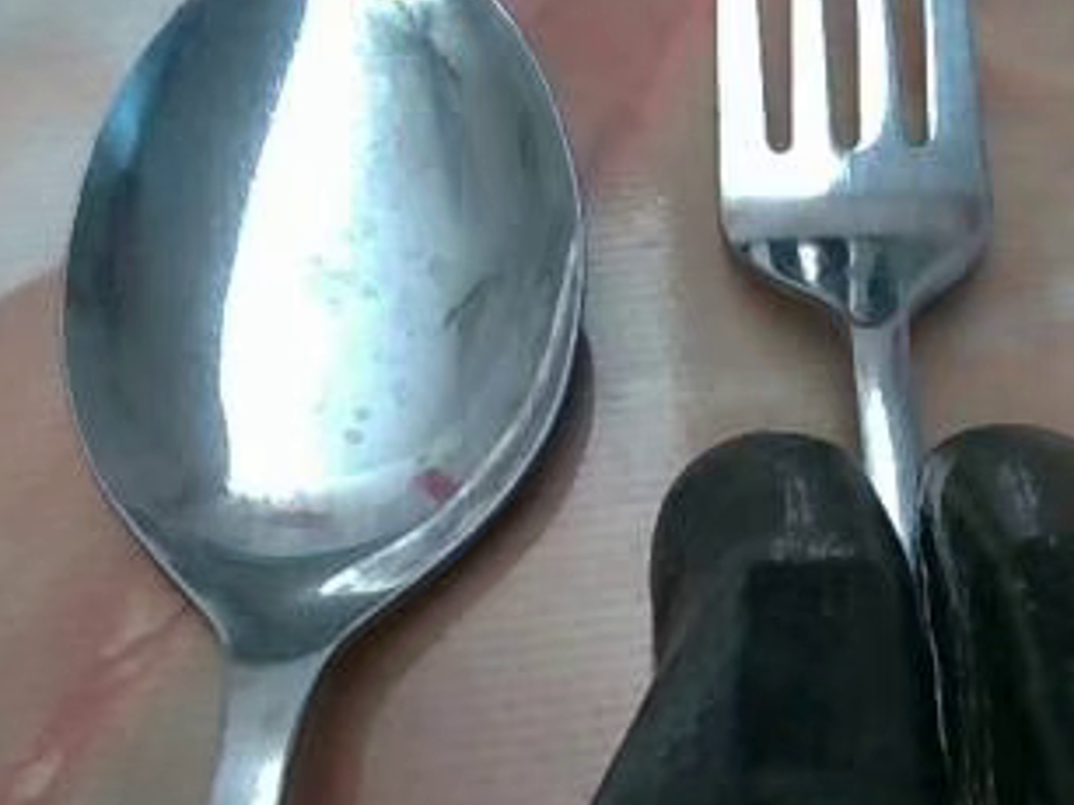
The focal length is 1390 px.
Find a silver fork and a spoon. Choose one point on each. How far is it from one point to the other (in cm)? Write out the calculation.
Silver fork: pixel (869, 225), depth ≈ 12.1 cm
Spoon: pixel (323, 274), depth ≈ 10.5 cm
Offset across the image ≈ 4.4 cm
Depth offset = 12.1 − 10.5 = 1.6 cm
Straight-line distance = √(offset across the image² + depth offset²) = √(4.4² + 1.6²) = 4.7 cm
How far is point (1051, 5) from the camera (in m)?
0.14
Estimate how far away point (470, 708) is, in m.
0.10
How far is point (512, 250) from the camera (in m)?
0.11
